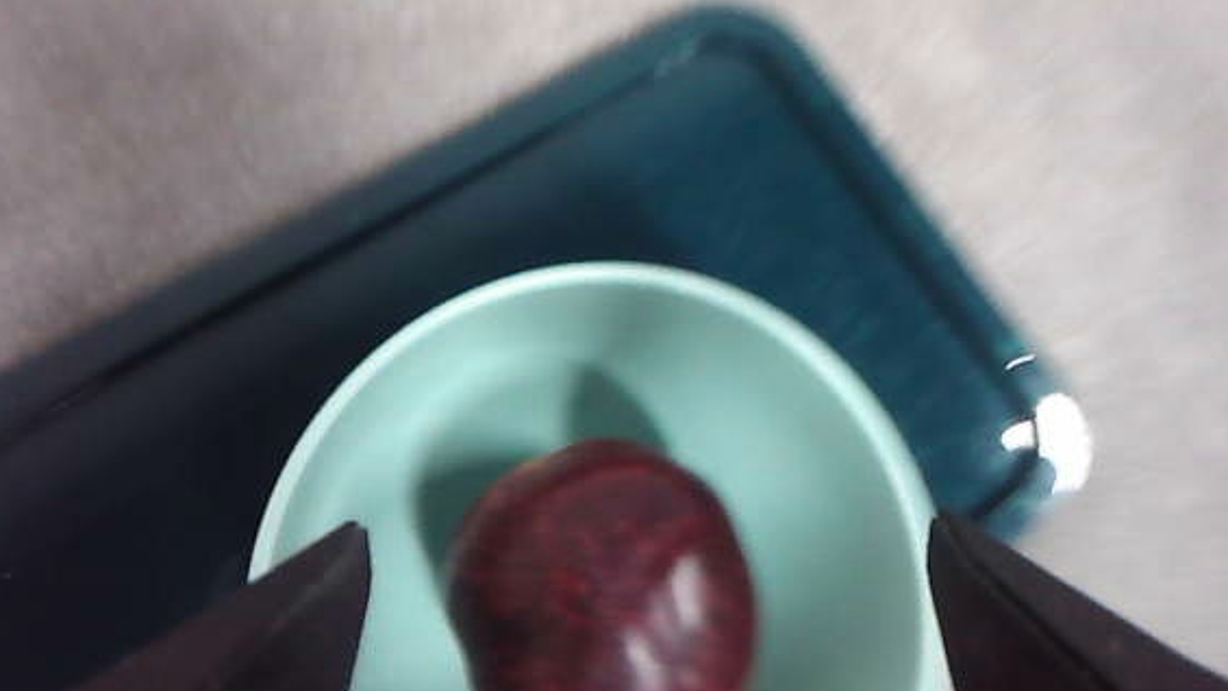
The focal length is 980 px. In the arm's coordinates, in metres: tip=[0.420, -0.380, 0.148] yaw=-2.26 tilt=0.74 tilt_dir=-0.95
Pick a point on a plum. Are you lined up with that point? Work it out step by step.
Plum: pixel (650, 657)
Where the gripper would land if lowered vertically: (592, 580)
Gap right in the image ≈ 0.009 m
Gap up in the image ≈ -0.013 m
Image right, in the arm's axes = (cos(yaw), sin(yaw)) = (cos(-2.26), sin(-2.26)) = (-0.636, -0.772)
Image up, in the arm's axes = (-sin(yaw), cos(yaw)) = (0.772, -0.636)
Move = gap right · image right + gap up · image up = 0.009 · (-0.636, -0.772) + (-0.013) · (0.772, -0.636) = (-0.016, 0.001) m
Target = tip + move = (0.420, -0.380) + (-0.016, 0.001) = (0.404, -0.379) m
Length of the move = √((-0.016)² + 0.001²) = 0.016 m
Lined up (within 0.02 m)? 0.016 < 0.02, so yes
